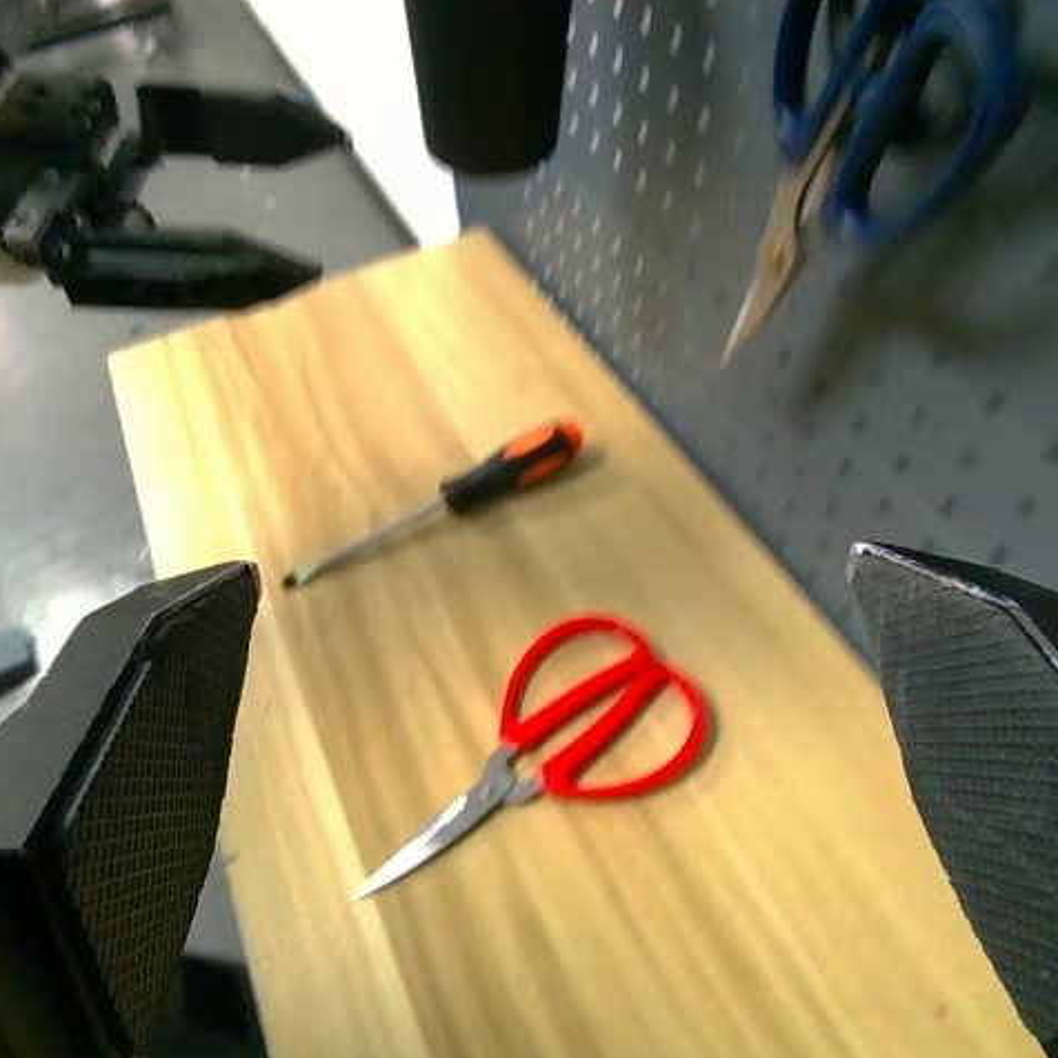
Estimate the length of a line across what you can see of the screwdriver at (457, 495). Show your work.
True span: about 17.7 cm
Edges: (283, 583), (581, 433)
Span in pixels = sqrt((581 - 283)^2 + (583 - 433)^2) = 334 px
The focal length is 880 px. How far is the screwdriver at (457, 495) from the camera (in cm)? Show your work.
Depth = focal length * true span / span in pixels = 880 * 17.7 / 334 = 46.6 cm
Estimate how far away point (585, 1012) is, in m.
0.31
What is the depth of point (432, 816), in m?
0.36
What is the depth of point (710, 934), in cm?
32.1
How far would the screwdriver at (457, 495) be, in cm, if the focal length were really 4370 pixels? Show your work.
Depth = focal length * true span / span in pixels = 4370 * 17.7 / 334 = 231.6 cm
